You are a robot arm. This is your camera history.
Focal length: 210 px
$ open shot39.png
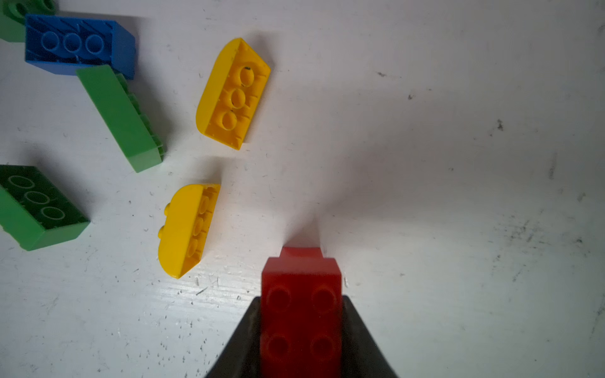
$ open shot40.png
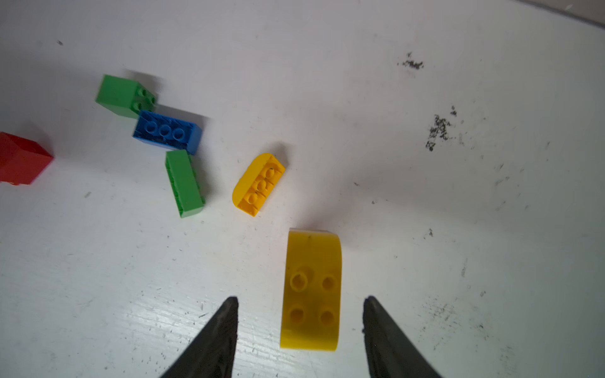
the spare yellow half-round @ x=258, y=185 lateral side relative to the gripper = left
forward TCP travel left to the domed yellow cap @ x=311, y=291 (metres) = 0.015
